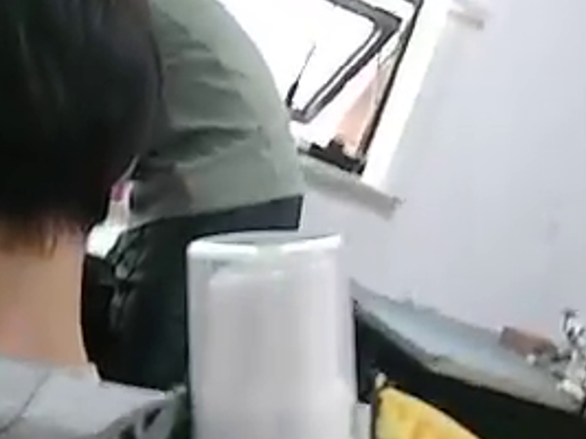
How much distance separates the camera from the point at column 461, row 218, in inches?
105.8 inches

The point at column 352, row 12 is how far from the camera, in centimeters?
240.8 centimeters

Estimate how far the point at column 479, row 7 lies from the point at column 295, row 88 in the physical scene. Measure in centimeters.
52.8 centimeters

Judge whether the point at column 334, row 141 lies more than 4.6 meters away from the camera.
No

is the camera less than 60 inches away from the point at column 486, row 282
No

